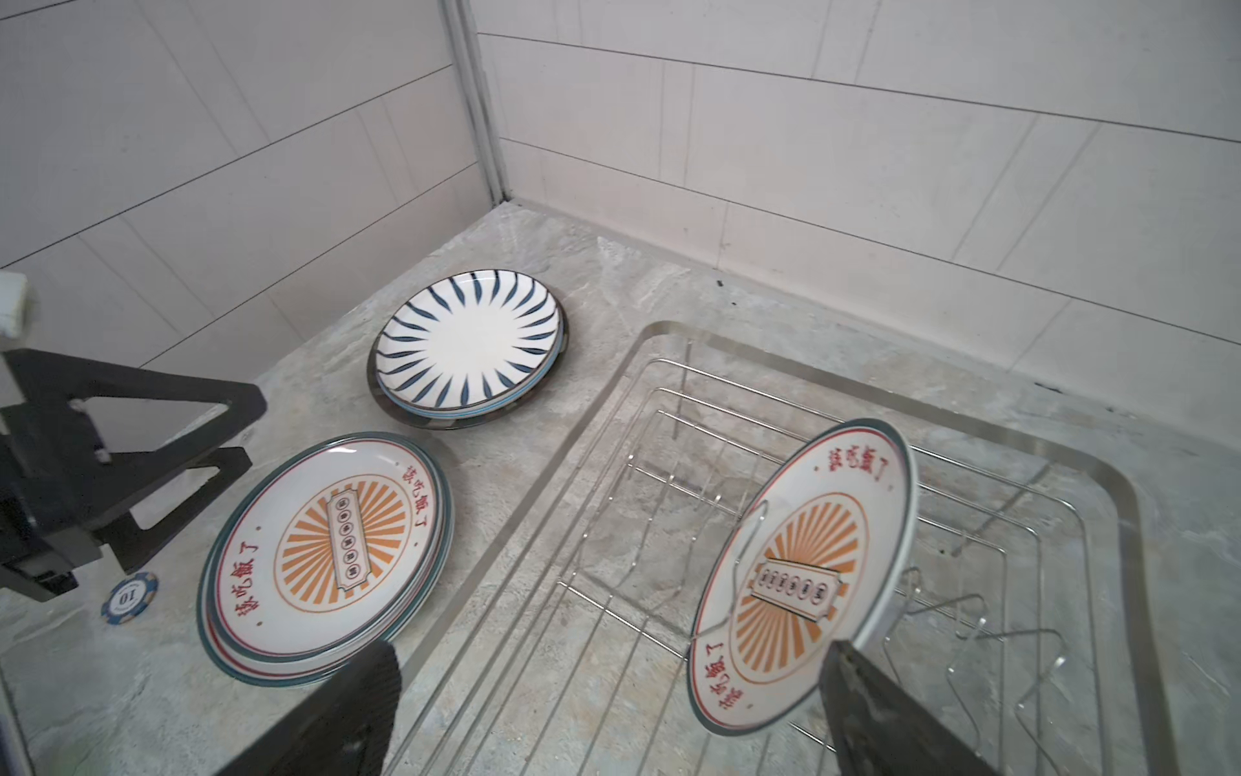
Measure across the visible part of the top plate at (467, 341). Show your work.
Physical size ≈ 20.2 cm
Edge pixels: (376, 353), (558, 331)
Size in the image = √((558 - 376)² + (353 - 331)²) = 183 px
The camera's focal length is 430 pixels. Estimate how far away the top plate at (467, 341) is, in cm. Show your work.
Depth = focal length · physical size / size in the image = 430 · 20.2 / 183 = 47.5 cm
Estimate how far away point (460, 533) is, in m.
0.388
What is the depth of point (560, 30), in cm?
50.9
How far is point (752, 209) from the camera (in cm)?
50.7
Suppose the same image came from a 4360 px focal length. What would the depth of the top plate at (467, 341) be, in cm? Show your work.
Depth = focal length · physical size / size in the image = 4360 · 20.2 / 183 = 481.3 cm
